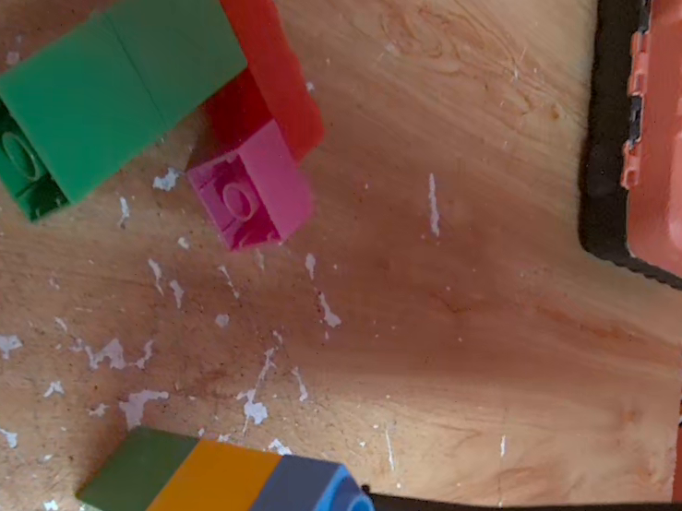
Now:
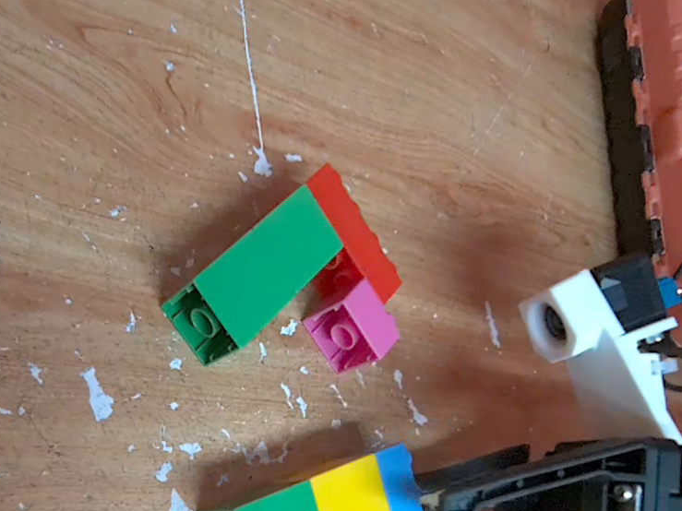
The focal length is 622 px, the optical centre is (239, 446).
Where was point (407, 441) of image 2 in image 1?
[313, 347]
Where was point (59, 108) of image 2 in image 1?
out of view
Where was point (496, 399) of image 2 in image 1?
[424, 301]
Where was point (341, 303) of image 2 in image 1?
[237, 152]
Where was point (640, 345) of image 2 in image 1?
moved
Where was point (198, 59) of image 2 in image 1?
out of view
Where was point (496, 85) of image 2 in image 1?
out of view
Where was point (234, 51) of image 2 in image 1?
out of view
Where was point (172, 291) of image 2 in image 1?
out of view
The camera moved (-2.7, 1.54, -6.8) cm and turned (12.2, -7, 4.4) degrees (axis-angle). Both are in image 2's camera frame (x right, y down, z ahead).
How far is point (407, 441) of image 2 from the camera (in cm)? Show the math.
Same point in image 1: (313, 347)
Lens distortion: small, but non-square pixels can throw off triangulation
Depth by eye: about 32.9 cm
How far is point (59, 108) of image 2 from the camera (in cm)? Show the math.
Same point in image 1: out of view, so can't triangulate
Depth by eye: about 25.3 cm
